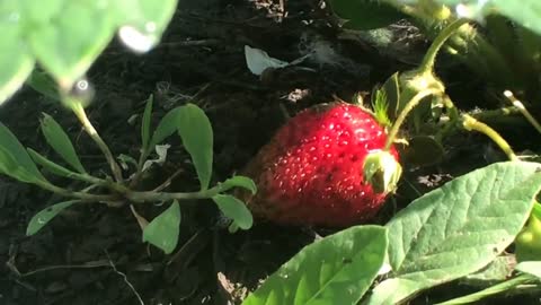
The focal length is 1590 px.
The small green leaflet at (x=197, y=140) is at a depth of 14.7 inches.
In the depth comparison of the plant stem at (x=175, y=195) and the spot at pixel (x=70, y=42), the closer one is the spot at pixel (x=70, y=42).
With the ripe red strawberry at (x=322, y=168) set to zero depth, the spot at pixel (x=220, y=75) sits at 2.5 inches.
